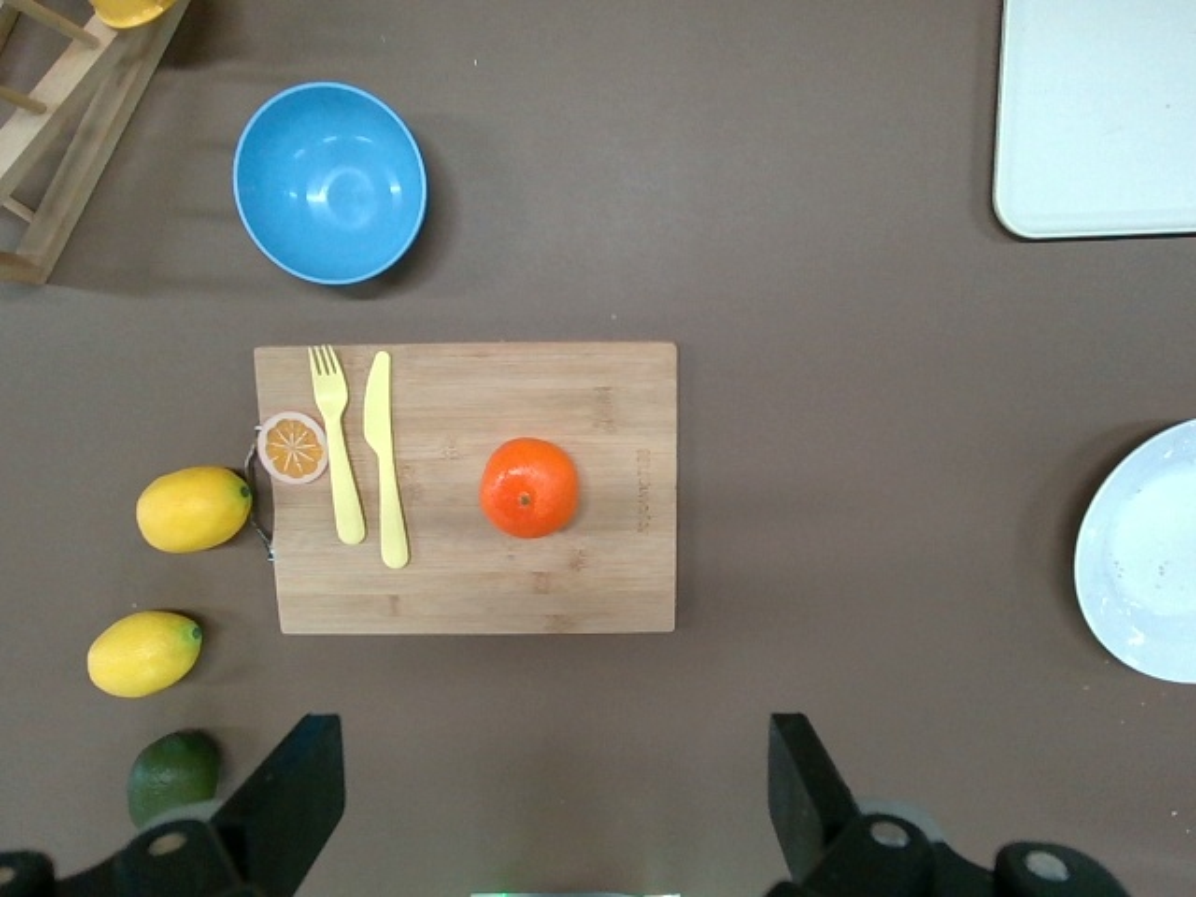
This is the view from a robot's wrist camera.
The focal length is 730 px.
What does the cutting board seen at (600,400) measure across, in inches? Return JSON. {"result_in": 12.7}
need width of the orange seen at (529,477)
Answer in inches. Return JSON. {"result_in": 2.8}
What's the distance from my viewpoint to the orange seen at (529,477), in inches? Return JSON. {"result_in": 20.6}
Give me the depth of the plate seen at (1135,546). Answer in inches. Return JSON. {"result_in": 23.5}
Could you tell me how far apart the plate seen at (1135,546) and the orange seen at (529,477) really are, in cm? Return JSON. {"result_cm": 50.4}
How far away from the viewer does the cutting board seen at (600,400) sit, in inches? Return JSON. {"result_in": 22.3}
